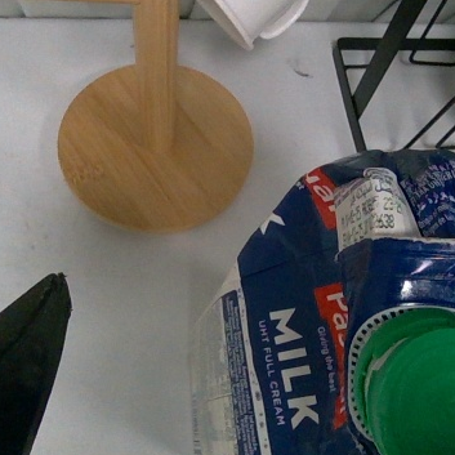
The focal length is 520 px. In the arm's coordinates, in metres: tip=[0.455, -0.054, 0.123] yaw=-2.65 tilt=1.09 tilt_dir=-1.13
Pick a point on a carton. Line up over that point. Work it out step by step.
Carton: pixel (288, 371)
Going straight down, the gripper lands at: (198, 404)
Offset right in the image ≈ 0.024 m
Offset up in the image ≈ 0.000 m
Image right, in the arm's axes = (cos(yaw), sin(yaw)) = (cos(-2.65), sin(-2.65)) = (-0.882, -0.472)
Image up, in the arm's axes = (-sin(yaw), cos(yaw)) = (0.472, -0.882)
Move = offset right × image right + offset up × image up = 0.024 × (-0.882, -0.472) + 0.000 × (0.472, -0.882) = (-0.021, -0.011) m
Target = tip + move = (0.455, -0.054) + (-0.021, -0.011) = (0.434, -0.065) m
Distance to move = √((-0.021)² + (-0.011)²) = 0.024 m
Lined up to begin with (within 0.02 m)? 0.024 ≥ 0.02, so no
